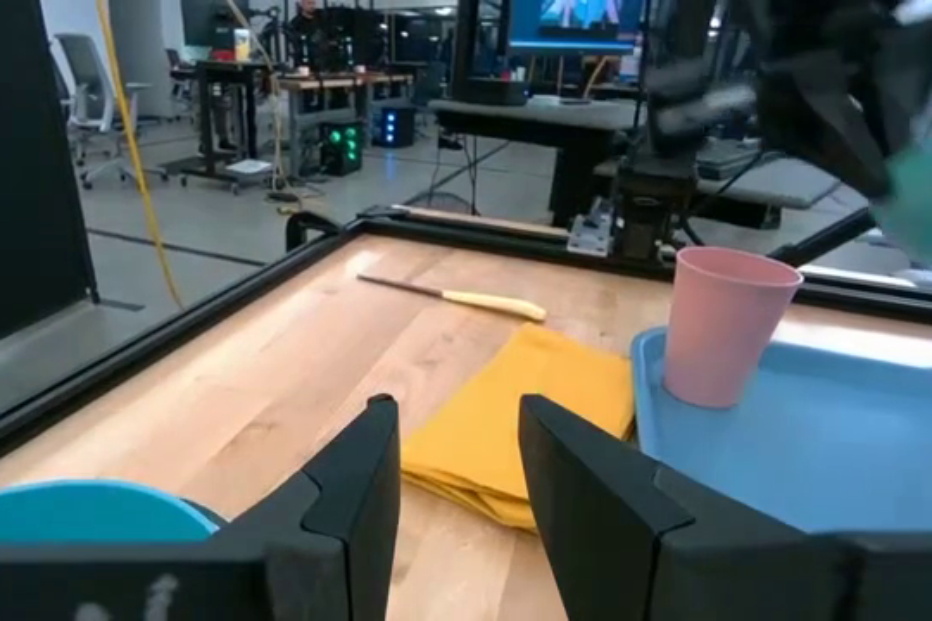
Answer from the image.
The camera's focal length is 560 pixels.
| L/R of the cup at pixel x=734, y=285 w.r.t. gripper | right |
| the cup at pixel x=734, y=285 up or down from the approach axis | down |
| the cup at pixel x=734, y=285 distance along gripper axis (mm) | 263 |
